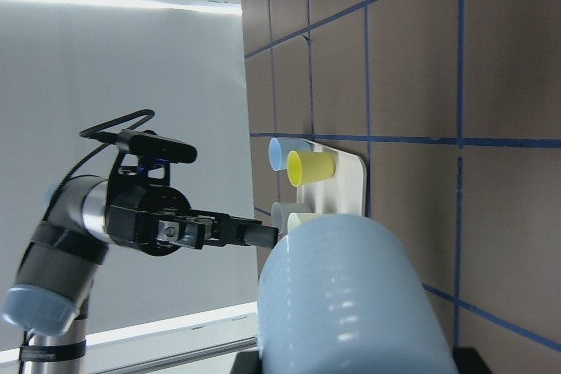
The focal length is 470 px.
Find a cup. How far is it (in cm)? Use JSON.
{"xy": [307, 167], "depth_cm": 97.5}
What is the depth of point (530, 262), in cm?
57.2
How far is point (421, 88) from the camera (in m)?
0.718
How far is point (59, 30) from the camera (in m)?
1.838
